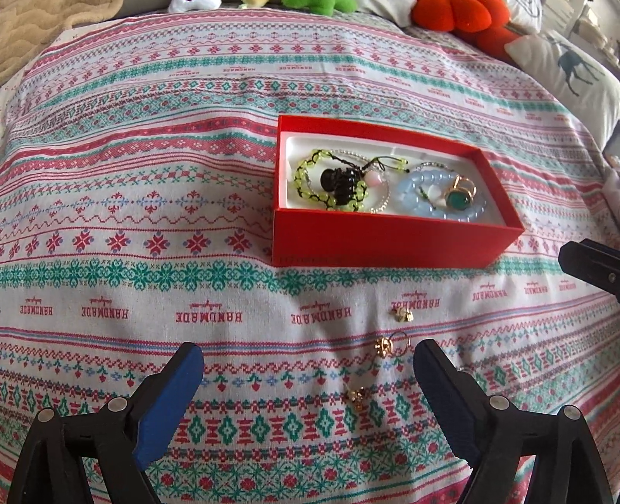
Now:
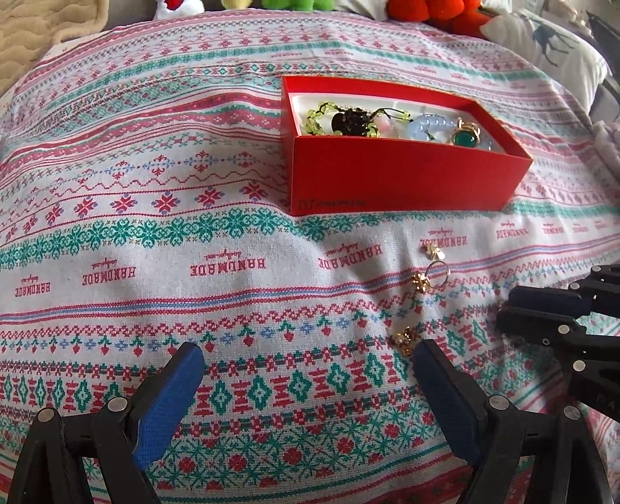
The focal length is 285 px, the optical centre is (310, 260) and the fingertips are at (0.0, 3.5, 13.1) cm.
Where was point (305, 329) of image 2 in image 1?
[271, 382]
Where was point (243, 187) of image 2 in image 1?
[228, 236]
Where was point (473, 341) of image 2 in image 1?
[418, 407]
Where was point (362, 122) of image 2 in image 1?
[349, 185]
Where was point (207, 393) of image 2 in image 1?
[186, 424]
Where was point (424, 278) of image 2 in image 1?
[387, 342]
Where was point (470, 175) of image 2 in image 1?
[453, 242]
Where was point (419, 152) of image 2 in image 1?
[400, 224]
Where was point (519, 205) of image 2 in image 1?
[505, 263]
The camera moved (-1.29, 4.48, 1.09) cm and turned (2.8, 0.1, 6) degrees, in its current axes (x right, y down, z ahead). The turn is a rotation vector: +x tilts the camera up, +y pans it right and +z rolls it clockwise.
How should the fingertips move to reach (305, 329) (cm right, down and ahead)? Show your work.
Same point in image 1: (271, 382)
Lens distortion: too large to triangulate
Depth ≈ 13.5 cm
Right of the camera = (x - centre x) · depth / focal length = (305 - 310) · 13.5 / 285 = -0.2 cm
Down from the camera = (y - centre y) · depth / focal length = (329 - 260) · 13.5 / 285 = 3.3 cm
Offset = (right, down, depth) - fingertips = (-0.2, 3.3, 13.5) - (0.0, 3.5, 13.1) = (-0.2, -0.2, 0.4) cm
Is that point where the fingertips would close? yes
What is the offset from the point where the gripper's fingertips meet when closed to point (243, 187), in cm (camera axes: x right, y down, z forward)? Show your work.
Same point in image 1: (228, 236)
Lens distortion: small
Corrected for the turn = (228, 236) rotated by (-2.8, -0.1, -6) degrees = (226, 259)
Disparity in y = 259 - 187 = 72 px
Pixels from centre = 259 - 260 = -1 px
Depth = (focal length · move down - pixels from centre · move ahead) / disparity = (285 · 4.48 - (-1) · 1.09) / 72 = (1276.8 - (-1.09)) / 72 = 1277.89 / 72 = 17.7 cm
Right of the camera ≈ -4.4 cm
Down from the camera ≈ -4.8 cm
Offset = (right, down, depth) - fingertips = (-4.4, -4.8, 17.7) - (0.0, 3.5, 13.1) = (-4.4, -8.3, 4.6) cm
Is that point where the fingertips would close? no
